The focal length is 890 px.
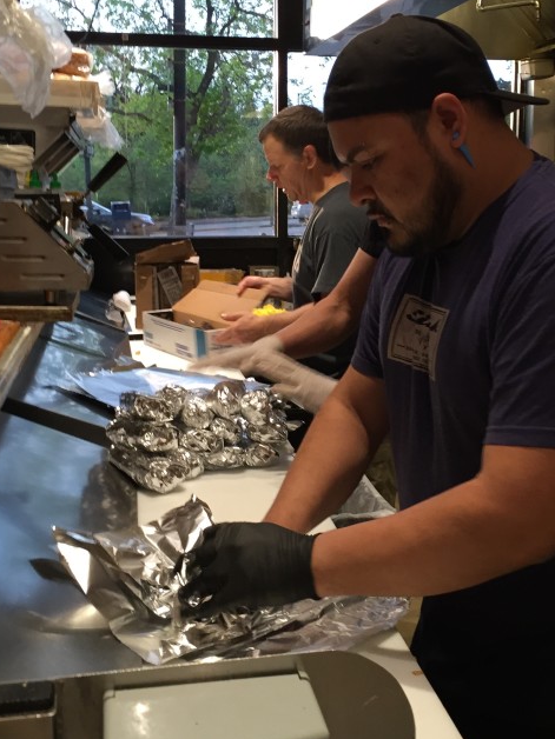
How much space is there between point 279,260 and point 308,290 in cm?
272

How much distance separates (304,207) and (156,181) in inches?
38.2

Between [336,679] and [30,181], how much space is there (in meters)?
2.33

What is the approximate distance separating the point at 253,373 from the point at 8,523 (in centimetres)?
130

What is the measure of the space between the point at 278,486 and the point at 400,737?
3.37 feet

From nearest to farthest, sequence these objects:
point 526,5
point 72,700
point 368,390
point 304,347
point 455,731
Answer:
point 72,700 → point 455,731 → point 368,390 → point 304,347 → point 526,5

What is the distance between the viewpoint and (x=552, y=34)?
3904mm

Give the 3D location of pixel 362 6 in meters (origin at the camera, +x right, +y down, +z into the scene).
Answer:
(0.36, -1.52, 3.67)

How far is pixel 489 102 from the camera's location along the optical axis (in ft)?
3.93

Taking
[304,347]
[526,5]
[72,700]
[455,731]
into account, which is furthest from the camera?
[526,5]

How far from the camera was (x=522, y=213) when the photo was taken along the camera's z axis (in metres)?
1.11

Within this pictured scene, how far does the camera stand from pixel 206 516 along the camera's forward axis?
1462 millimetres

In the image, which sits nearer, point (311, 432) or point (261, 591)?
point (261, 591)

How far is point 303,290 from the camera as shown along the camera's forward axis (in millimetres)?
3075

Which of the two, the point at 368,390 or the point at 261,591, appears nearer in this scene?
the point at 261,591

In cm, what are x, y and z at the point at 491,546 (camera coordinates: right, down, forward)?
(25, 21, 104)

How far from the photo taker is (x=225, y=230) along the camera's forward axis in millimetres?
5664

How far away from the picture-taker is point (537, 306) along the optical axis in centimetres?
102

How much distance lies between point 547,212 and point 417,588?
1.61 ft

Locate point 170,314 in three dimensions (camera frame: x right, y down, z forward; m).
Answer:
(-0.42, -0.22, 3.51)

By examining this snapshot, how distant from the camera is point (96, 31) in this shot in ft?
17.4

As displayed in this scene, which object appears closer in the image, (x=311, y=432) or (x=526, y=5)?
(x=311, y=432)

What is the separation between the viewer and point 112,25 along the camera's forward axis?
533 centimetres
